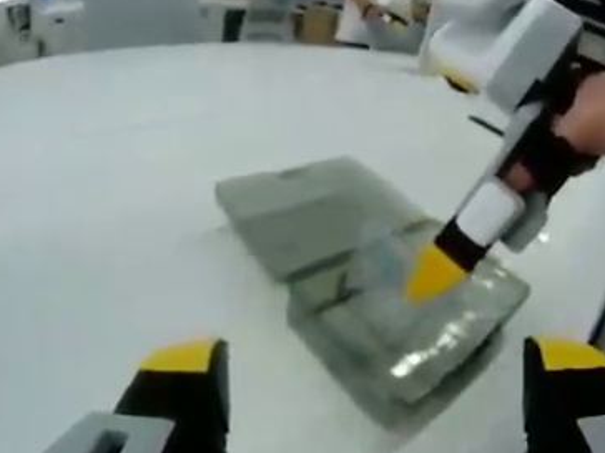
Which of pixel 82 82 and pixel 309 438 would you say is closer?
pixel 309 438

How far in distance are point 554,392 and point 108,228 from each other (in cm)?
34.9

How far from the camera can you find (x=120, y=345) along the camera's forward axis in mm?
218

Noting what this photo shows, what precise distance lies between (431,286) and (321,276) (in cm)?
8.5

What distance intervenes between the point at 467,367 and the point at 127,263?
0.289m

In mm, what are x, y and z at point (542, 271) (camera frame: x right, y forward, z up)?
(271, 336, -59)

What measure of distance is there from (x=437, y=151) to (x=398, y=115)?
16.9cm

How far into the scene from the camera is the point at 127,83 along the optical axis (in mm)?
622

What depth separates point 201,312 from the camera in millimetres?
255

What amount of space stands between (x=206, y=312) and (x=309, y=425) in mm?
112

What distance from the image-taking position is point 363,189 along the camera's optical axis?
1.130 feet

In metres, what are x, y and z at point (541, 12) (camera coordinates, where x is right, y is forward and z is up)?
(0.108, 0.114, 0.100)

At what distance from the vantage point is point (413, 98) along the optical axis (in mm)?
816

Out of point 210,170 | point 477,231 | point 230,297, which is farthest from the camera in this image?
point 210,170

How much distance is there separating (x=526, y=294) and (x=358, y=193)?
18.2 cm

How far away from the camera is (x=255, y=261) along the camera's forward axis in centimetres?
30.7

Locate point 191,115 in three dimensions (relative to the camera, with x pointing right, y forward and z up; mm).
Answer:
(-184, 534, 173)

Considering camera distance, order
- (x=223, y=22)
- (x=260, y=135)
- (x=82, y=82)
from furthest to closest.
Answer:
1. (x=223, y=22)
2. (x=82, y=82)
3. (x=260, y=135)

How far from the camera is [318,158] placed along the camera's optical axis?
471mm

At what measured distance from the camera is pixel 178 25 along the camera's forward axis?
1.075 meters

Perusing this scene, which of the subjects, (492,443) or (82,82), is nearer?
(492,443)

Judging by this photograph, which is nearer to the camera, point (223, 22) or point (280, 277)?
point (280, 277)

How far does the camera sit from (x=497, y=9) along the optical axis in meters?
0.125
